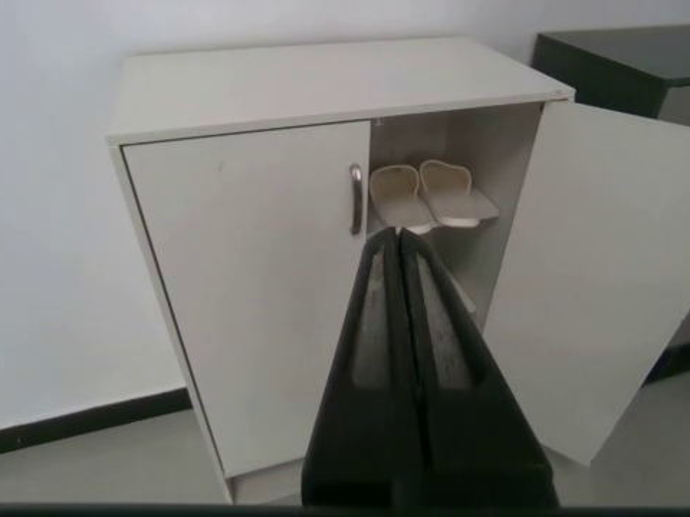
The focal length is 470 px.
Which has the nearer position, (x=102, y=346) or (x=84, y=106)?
(x=84, y=106)

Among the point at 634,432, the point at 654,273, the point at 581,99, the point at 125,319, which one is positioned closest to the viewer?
the point at 654,273

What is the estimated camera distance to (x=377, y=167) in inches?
31.83

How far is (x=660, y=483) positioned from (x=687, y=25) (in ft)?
3.00

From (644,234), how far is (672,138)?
0.12 m

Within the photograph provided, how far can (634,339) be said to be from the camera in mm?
624

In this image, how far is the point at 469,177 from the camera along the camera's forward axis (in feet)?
2.34

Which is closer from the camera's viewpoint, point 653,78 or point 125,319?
point 653,78

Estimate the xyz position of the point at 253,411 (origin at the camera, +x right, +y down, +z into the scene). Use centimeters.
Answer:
(-13.3, 22.4, 69.0)

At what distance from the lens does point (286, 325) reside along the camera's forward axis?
1.967 feet

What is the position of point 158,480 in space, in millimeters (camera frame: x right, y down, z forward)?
(-367, 439, 930)

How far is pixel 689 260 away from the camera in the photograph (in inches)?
21.04

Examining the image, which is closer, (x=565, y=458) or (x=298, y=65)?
(x=298, y=65)

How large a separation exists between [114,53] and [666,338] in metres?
0.80

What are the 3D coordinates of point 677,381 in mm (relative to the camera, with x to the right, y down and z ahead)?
(840, 310, 1146)

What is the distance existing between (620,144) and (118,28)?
613mm

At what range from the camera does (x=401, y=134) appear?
2.611 feet

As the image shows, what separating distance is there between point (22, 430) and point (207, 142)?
850 mm

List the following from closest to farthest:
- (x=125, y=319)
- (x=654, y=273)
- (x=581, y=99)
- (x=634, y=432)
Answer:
(x=654, y=273) < (x=581, y=99) < (x=125, y=319) < (x=634, y=432)

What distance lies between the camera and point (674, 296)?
56.4cm

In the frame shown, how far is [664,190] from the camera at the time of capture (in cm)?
51.1

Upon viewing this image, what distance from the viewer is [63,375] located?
2.934ft

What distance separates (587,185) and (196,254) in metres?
0.46
